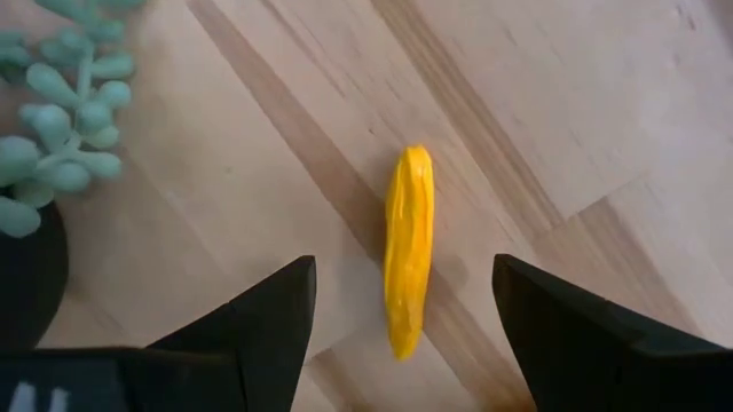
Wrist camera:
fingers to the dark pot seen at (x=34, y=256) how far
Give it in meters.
0.104 meters
